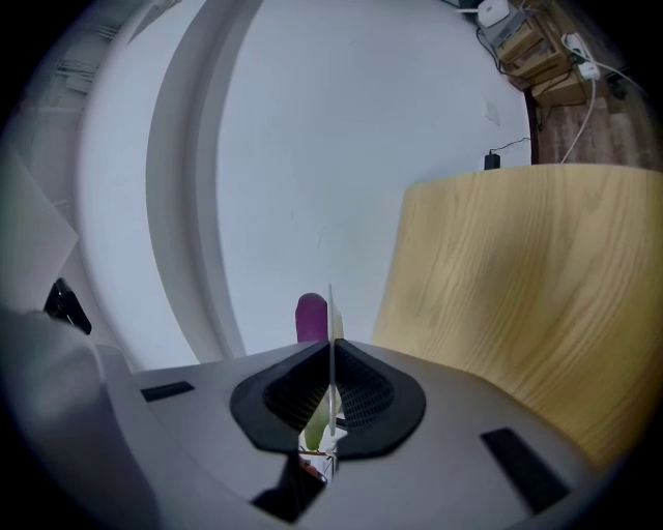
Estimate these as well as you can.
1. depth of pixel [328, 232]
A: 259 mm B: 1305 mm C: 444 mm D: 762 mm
C: 444 mm
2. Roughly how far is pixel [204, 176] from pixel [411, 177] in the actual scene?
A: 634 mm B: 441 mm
A: 634 mm
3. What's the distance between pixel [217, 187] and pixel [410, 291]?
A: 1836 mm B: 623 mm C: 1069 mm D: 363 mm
B: 623 mm
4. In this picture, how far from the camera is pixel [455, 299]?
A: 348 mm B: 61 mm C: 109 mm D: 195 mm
D: 195 mm
